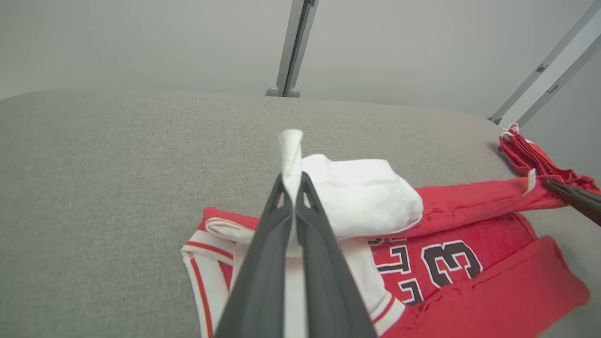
By how much does the camera's distance to the spot at 97,70 exceed its distance to the spot at 455,285? around 32.6 cm
Can you tell how far the spot at 316,61 is from the camera? around 68.7 cm
From this vantage point, how far off is the spot at 249,103? around 38.0 cm
Depth of the spot at 364,74 from the viewer? around 75.7 cm
Straight-line distance, the spot at 327,49 to the spot at 455,285? around 64.1 cm
